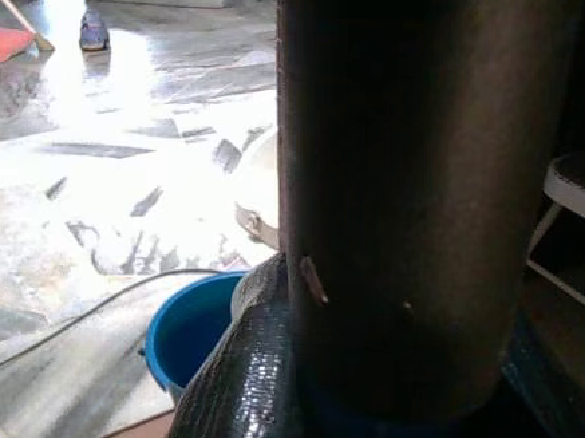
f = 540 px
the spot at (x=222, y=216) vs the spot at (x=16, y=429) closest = The spot at (x=16, y=429).
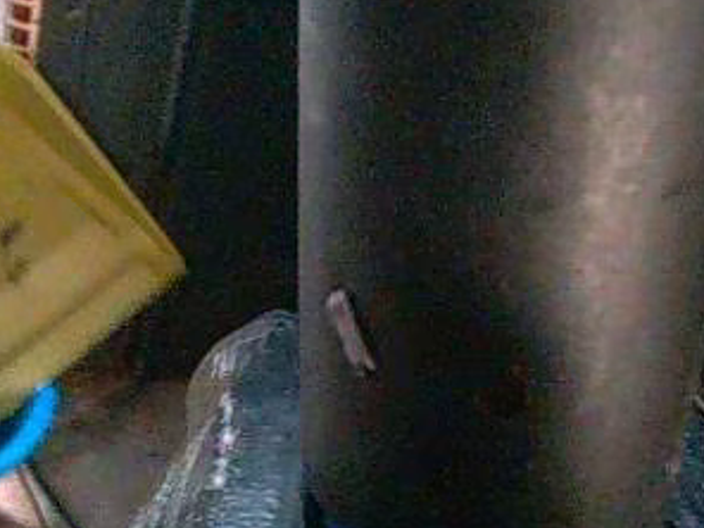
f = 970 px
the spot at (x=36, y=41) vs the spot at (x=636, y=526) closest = The spot at (x=636, y=526).
